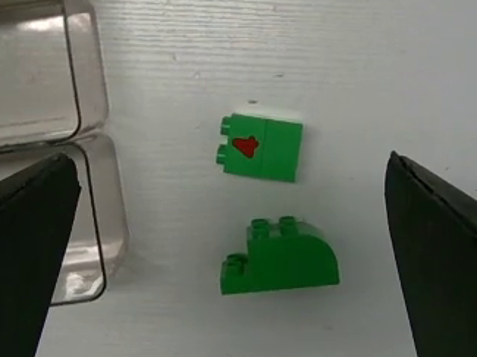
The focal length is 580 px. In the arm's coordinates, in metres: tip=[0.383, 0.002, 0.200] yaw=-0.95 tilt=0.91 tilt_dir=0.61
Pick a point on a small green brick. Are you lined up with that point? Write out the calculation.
Small green brick: pixel (261, 147)
Where the gripper would land if it went straight down: (238, 140)
Offset right in the picture ≈ 0.013 m
Offset up in the picture ≈ -0.003 m
Picture right, in the arm's axes = (cos(yaw), sin(yaw)) = (cos(-0.95), sin(-0.95)) = (0.582, -0.813)
Picture up, in the arm's axes = (-sin(yaw), cos(yaw)) = (0.813, 0.582)
Move = offset right · picture right + offset up · picture up = 0.013 · (0.582, -0.813) + (-0.003) · (0.813, 0.582) = (0.005, -0.012) m
Goal = tip + move = (0.383, 0.002) + (0.005, -0.012) = (0.388, -0.010) m
Distance to move = √(0.005² + (-0.012)²) = 0.013 m
Lined up (within 0.02 m)? 0.013 < 0.02, so yes
